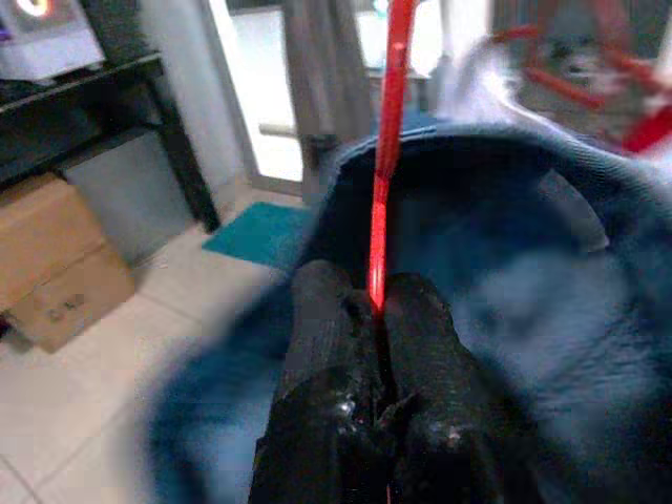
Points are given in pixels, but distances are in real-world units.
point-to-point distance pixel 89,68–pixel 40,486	1015 mm
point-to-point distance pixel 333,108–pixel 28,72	756 mm
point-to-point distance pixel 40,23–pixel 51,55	69 mm
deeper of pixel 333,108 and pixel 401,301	Pixel 333,108
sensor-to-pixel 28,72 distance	1049 mm
